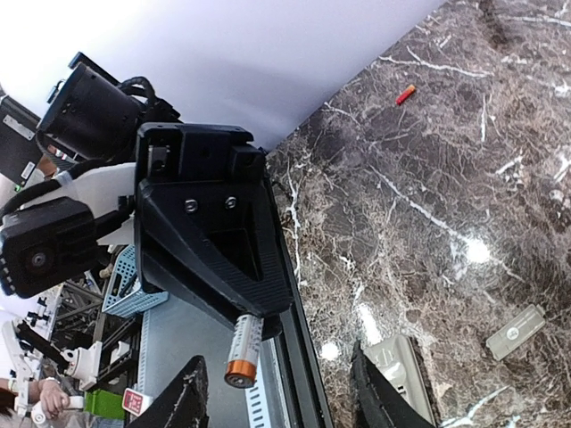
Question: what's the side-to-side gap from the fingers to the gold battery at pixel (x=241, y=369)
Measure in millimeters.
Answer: left 12 mm

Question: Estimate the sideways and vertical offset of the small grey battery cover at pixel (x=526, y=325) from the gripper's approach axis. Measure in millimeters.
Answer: right 218 mm, down 83 mm

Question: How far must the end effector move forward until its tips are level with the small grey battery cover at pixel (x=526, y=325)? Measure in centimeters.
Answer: 7.2 cm

